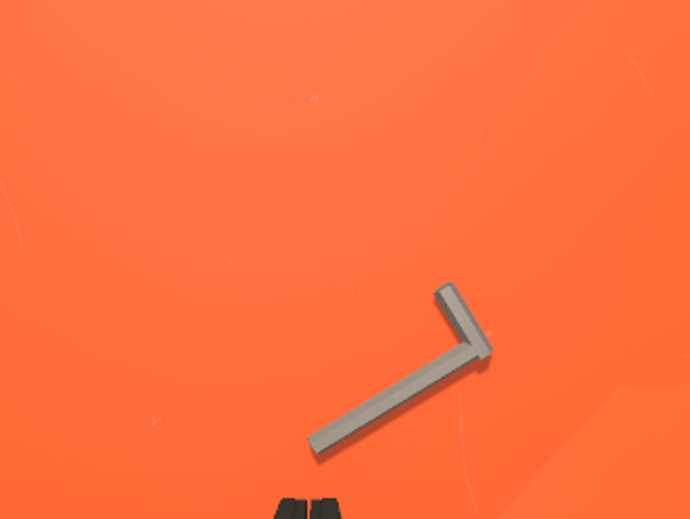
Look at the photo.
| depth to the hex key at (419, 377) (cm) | 17 |
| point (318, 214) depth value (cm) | 17 |
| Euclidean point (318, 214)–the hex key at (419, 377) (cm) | 5 |
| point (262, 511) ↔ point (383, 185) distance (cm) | 9 |
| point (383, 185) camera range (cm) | 17 |
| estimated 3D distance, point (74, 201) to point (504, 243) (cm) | 11 |
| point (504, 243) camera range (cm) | 17 |
